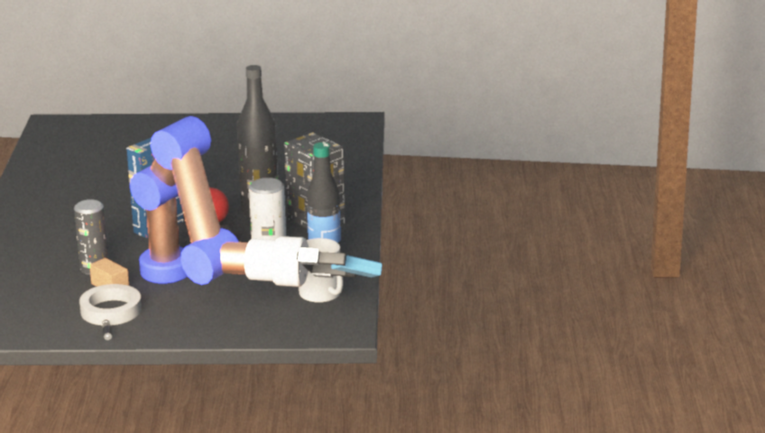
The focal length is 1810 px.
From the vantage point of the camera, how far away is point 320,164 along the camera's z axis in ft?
10.864

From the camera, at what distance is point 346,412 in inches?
174.02

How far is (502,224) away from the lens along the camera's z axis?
17.482 ft

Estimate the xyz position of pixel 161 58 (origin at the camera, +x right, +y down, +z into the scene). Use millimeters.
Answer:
(-702, -502, 5750)

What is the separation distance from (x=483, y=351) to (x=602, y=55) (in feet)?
4.175

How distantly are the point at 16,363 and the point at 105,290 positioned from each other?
0.735 ft

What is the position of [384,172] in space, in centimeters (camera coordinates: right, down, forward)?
(0.7, -13.7, 566.2)

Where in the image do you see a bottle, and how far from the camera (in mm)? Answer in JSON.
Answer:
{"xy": [323, 198], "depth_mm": 3325}

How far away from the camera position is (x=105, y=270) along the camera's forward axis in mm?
3294

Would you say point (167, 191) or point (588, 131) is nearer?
point (167, 191)

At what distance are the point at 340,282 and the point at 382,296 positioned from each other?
173.4 centimetres

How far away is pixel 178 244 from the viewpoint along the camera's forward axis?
10.945 ft

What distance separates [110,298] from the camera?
3.275m

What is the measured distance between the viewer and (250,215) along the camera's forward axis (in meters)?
3.575

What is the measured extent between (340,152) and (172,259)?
39.1cm

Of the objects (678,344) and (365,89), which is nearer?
(678,344)

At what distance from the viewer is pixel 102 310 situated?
10.476 feet

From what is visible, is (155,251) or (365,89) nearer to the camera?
(155,251)
